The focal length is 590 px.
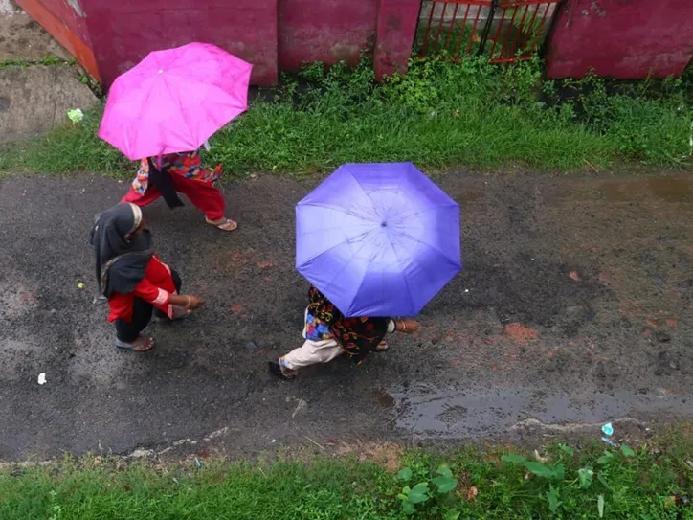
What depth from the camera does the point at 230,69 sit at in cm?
398

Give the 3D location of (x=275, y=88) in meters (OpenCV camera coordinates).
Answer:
(-0.71, -1.71, 5.86)

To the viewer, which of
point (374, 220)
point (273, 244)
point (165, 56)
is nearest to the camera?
point (374, 220)

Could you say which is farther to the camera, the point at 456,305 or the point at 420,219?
the point at 456,305

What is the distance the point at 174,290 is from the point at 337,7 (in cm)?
311

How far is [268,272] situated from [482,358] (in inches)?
69.8

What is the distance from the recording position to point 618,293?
469 cm

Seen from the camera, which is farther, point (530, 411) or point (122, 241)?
point (530, 411)

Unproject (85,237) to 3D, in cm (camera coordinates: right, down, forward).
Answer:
(-212, -18, 477)

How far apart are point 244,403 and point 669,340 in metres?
3.20

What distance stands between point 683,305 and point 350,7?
12.6 feet

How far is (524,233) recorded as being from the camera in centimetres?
503

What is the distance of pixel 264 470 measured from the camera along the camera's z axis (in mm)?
3778

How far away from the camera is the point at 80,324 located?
14.2ft

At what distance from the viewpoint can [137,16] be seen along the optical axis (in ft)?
16.8

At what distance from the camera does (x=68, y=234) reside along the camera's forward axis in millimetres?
4782

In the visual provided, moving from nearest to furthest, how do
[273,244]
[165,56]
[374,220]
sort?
[374,220] < [165,56] < [273,244]

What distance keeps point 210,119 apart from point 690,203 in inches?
168

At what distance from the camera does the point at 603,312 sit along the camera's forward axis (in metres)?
4.58

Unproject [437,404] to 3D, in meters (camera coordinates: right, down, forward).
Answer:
(0.64, 1.01, 4.12)

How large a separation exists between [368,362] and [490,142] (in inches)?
101

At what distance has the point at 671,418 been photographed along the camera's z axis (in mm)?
4133

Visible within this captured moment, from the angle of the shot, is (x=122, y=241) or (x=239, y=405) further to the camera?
(x=239, y=405)
